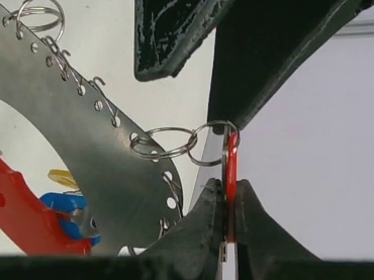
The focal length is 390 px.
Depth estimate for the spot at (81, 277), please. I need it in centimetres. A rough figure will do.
Its depth is about 3 centimetres.
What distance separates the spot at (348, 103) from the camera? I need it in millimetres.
I'd estimate 818 millimetres.
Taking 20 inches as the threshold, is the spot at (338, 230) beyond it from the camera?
Yep.
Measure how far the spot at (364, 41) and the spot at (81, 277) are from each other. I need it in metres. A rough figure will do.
Close to 0.97 metres.
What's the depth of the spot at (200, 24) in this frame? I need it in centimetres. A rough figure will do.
That's 11 centimetres.
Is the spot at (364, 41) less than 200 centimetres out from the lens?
Yep.
